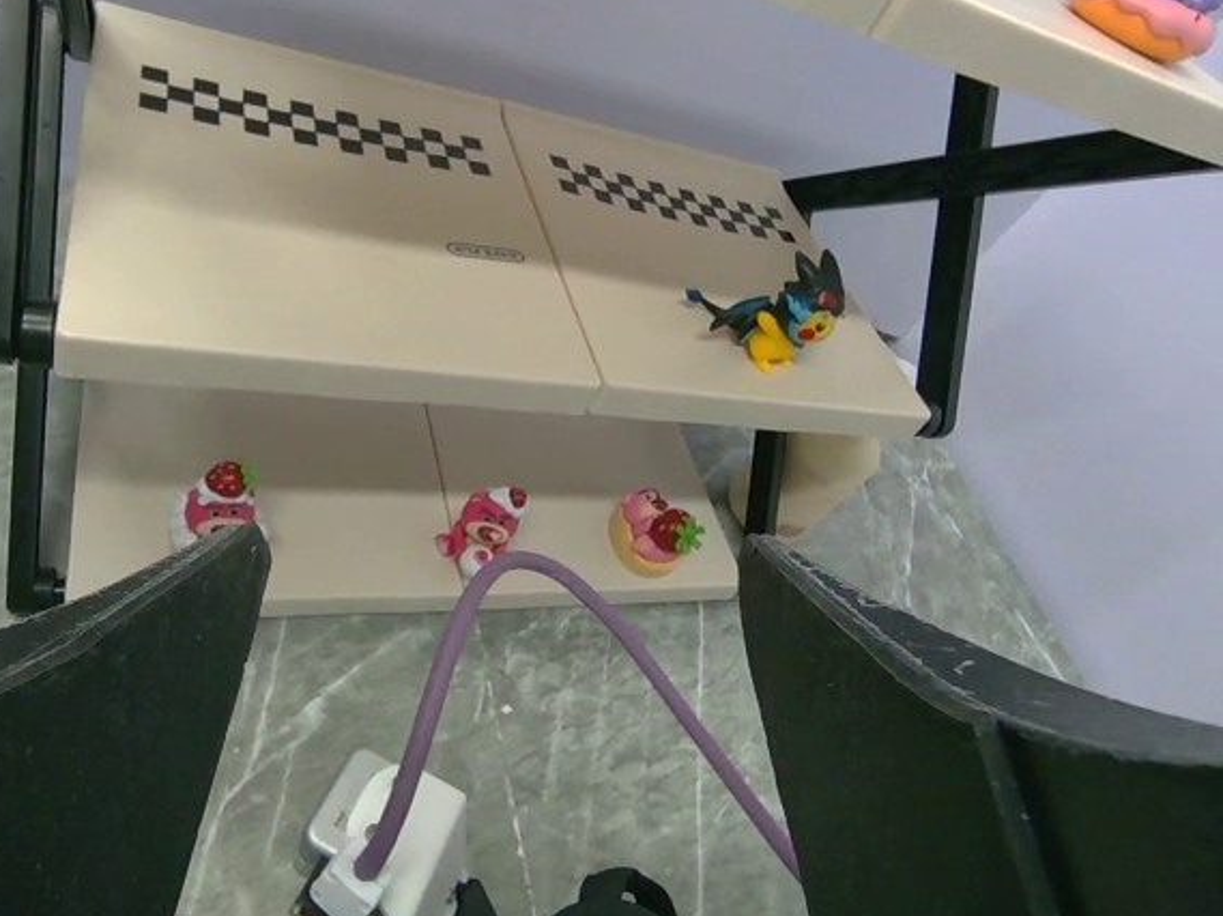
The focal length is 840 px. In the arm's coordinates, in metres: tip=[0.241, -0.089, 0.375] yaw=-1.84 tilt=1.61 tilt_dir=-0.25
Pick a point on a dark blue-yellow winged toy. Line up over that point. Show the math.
Dark blue-yellow winged toy: at (789, 321)
Spot straight below the gripper: (329, 795)
Error right in the picture: about 0.185 m
Error up in the picture: about 0.251 m
Picture right, in the arm's axes = (cos(yaw), sin(yaw)) = (cos(-1.84), sin(-1.84)) = (-0.266, -0.964)
Picture up, in the arm's axes = (-sin(yaw), cos(yaw)) = (0.964, -0.266)
Move = error right * picture right + error up * picture up = 0.185 * (-0.266, -0.964) + 0.251 * (0.964, -0.266) = (0.193, -0.245) m
Goal = tip + move = (0.241, -0.089) + (0.193, -0.245) = (0.434, -0.334) m
Length of the move = sqrt(0.193^2 + (-0.245)^2) = 0.312 m
Lined up before moving (within 0.02 m)? 0.312 >= 0.02, so no
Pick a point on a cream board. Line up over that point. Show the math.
Cream board: at (241, 259)
Spot straight below the gripper: (329, 795)
Error right in the picture: about -0.077 m
Error up in the picture: about 0.215 m
Picture right, in the arm's axes = (cos(yaw), sin(yaw)) = (cos(-1.84), sin(-1.84)) = (-0.266, -0.964)
Picture up, in the arm's axes = (-sin(yaw), cos(yaw)) = (0.964, -0.266)
Move = error right * picture right + error up * picture up = -0.077 * (-0.266, -0.964) + 0.215 * (0.964, -0.266) = (0.228, 0.017) m
Goal = tip + move = (0.241, -0.089) + (0.228, 0.017) = (0.469, -0.072) m
Length of the move = sqrt(0.228^2 + 0.017^2) = 0.229 m
Lined up before moving (within 0.02 m)? 0.229 >= 0.02, so no
